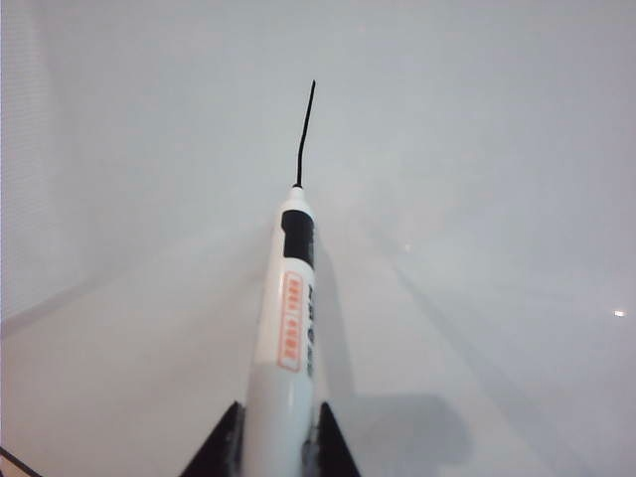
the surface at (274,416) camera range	87mm
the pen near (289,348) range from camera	101mm
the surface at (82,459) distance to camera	458mm
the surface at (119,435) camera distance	419mm
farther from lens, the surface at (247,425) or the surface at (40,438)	the surface at (40,438)
